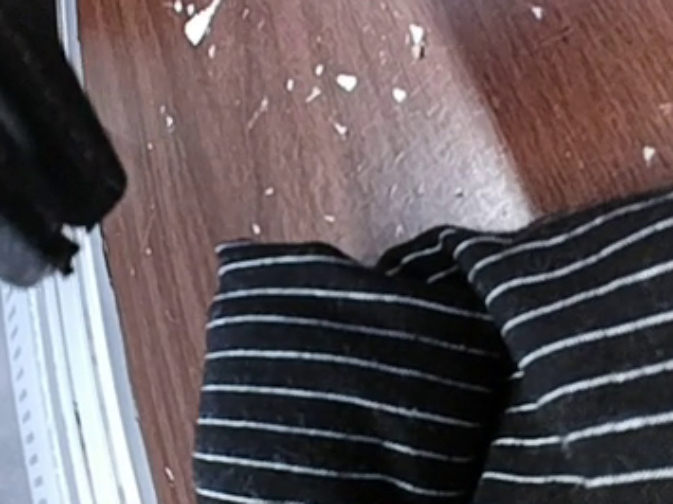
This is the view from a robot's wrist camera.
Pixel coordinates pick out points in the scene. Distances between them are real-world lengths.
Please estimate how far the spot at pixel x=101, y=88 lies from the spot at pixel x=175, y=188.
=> That's roughly 7.9 centimetres.
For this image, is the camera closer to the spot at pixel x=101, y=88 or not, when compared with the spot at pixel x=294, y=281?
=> no
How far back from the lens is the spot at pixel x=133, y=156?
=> It's about 20.6 centimetres away.
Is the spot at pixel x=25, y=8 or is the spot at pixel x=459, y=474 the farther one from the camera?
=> That's the spot at pixel x=459, y=474.
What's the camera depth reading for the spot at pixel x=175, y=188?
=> I'd estimate 18.3 centimetres.
